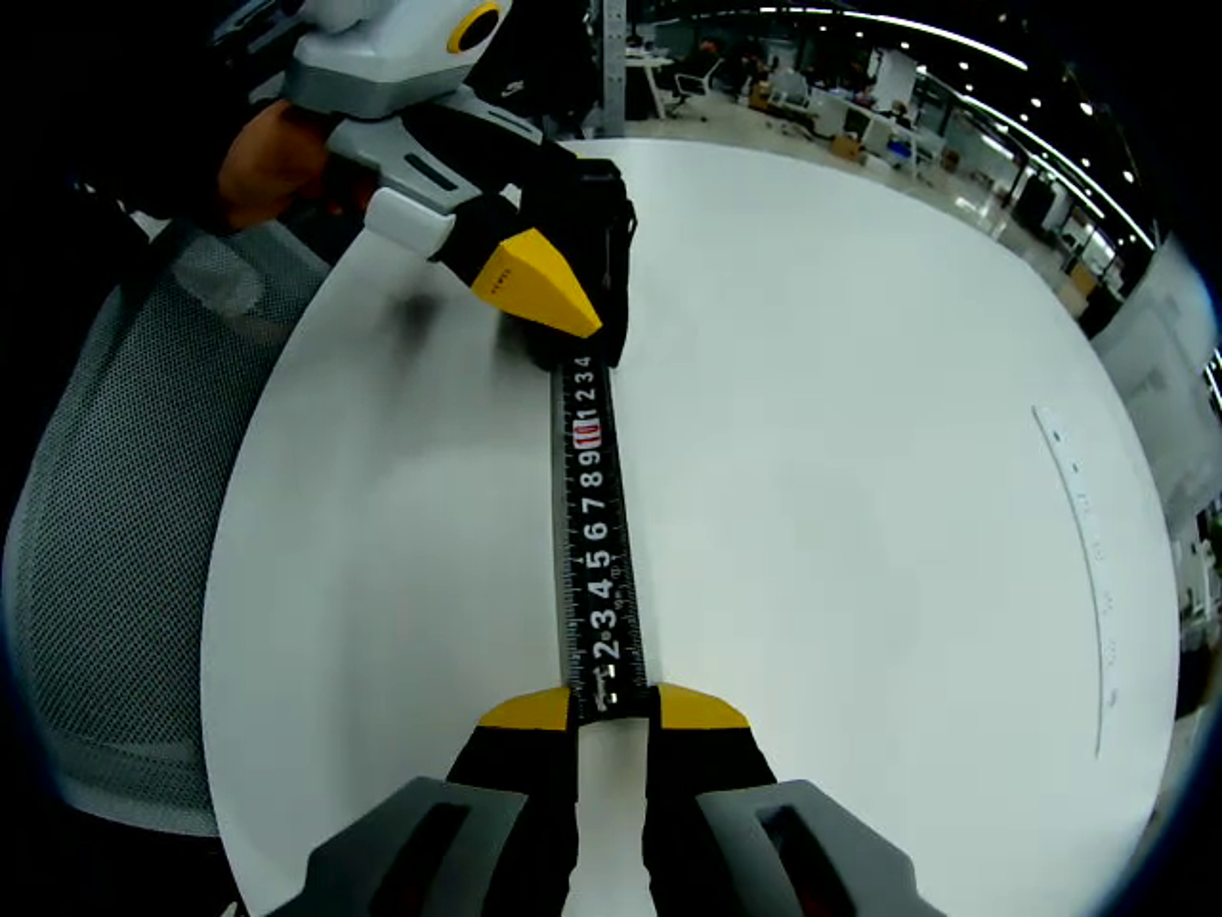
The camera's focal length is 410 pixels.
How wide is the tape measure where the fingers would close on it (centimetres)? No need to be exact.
2 centimeters.

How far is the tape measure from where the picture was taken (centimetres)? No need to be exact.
11 centimeters.

